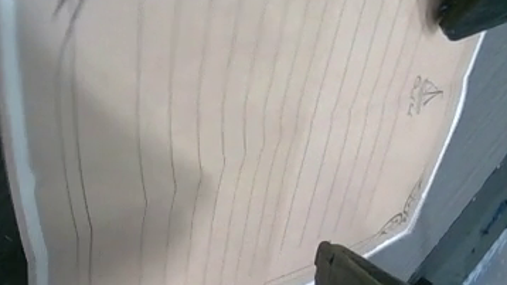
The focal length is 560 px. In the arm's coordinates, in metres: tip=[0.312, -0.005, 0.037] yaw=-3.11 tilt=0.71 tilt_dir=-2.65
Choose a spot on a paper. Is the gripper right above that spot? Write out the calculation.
Paper: pixel (232, 84)
Going straight down, the gripper lands at: (130, 212)
Error right in the picture ≈ 0.039 m
Error up in the picture ≈ 0.030 m
Picture right, in the arm's axes = (cos(yaw), sin(yaw)) = (cos(-3.11), sin(-3.11)) = (-1.000, -0.032)
Picture up, in the arm's axes = (-sin(yaw), cos(yaw)) = (0.032, -1.000)
Move = error right * picture right + error up * picture up = 0.039 * (-1.000, -0.032) + 0.030 * (0.032, -1.000) = (-0.038, -0.031) m
Target = tip + move = (0.312, -0.005) + (-0.038, -0.031) = (0.274, -0.036) m
Length of the move = sqrt((-0.038)^2 + (-0.031)^2) = 0.049 m
Lined up (within 0.02 m)? 0.049 >= 0.02, so no
